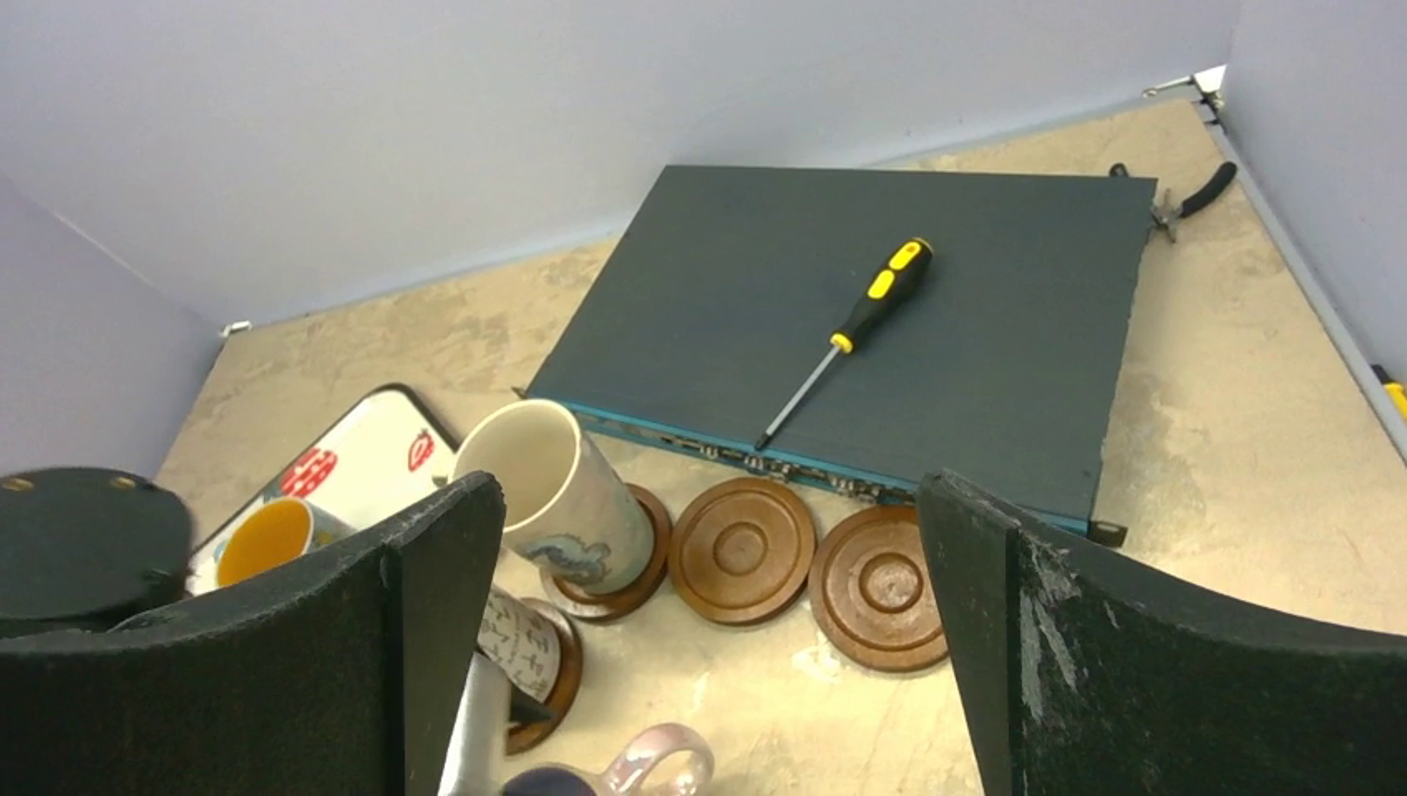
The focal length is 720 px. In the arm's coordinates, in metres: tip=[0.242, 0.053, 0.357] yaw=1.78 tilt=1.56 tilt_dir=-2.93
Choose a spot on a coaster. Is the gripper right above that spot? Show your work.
Coaster: at (745, 529)
Where the gripper would land: (922, 785)
Gap right in the image ≈ -0.094 m
Gap up in the image ≈ 0.171 m
Image right, in the arm's axes = (cos(yaw), sin(yaw)) = (cos(1.78), sin(1.78)) = (-0.208, 0.978)
Image up, in the arm's axes = (-sin(yaw), cos(yaw)) = (-0.978, -0.208)
Move = gap right * image right + gap up * image up = -0.094 * (-0.208, 0.978) + 0.171 * (-0.978, -0.208) = (-0.148, -0.128) m
New position = tip + move = (0.242, 0.053) + (-0.148, -0.128) = (0.094, -0.075) m
Length of the move = sqrt((-0.148)^2 + (-0.128)^2) = 0.196 m
Lined up (within 0.02 m)? 0.196 >= 0.02, so no
